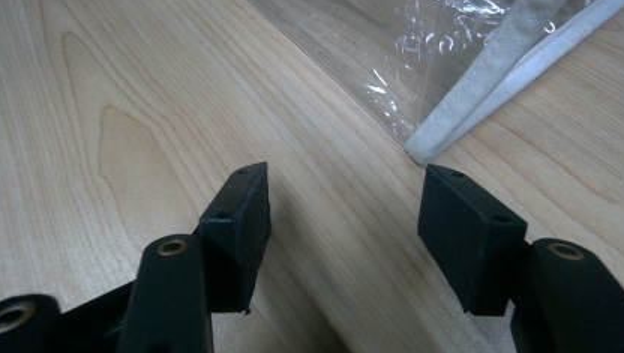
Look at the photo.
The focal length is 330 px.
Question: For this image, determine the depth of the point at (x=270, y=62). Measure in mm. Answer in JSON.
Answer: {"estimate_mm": 149}

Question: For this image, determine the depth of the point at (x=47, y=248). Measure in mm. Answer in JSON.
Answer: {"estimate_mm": 105}

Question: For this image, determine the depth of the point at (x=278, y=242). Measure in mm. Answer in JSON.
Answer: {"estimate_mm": 106}

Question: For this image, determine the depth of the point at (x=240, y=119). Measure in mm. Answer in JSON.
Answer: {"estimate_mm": 132}

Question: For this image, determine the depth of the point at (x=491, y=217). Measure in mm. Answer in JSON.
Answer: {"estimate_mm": 66}

